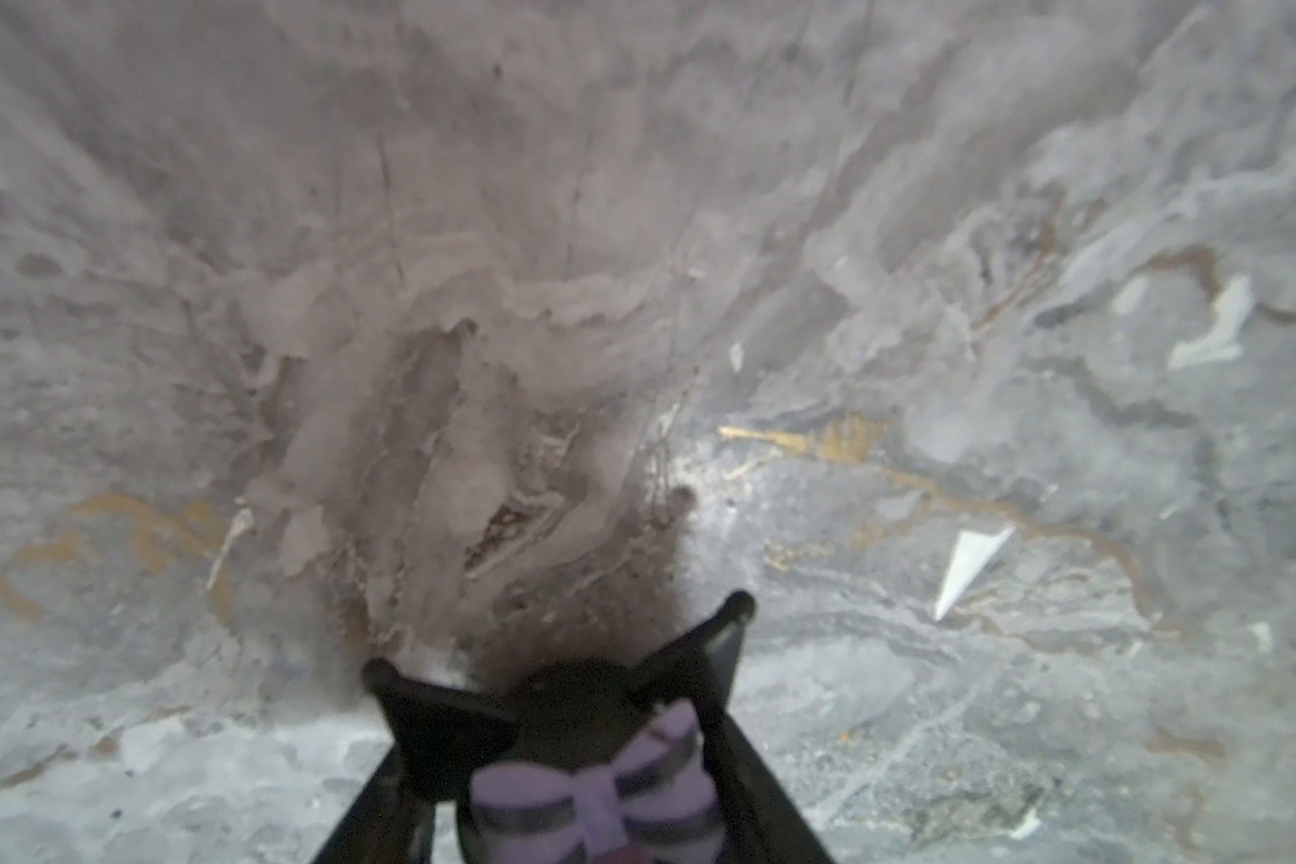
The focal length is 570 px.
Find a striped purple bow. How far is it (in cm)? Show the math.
Pixel: (577, 833)
Edges: (487, 849), (711, 780)
Size in the image = √((711 − 487)² + (849 − 780)²) = 234 px
Real size ≈ 2.9 cm
Depth = focal length × real size ÷ size in the image = 570 × 2.9 ÷ 234 = 7.1 cm
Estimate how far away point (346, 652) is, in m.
0.091
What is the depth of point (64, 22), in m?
0.055
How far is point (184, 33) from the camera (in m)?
0.056
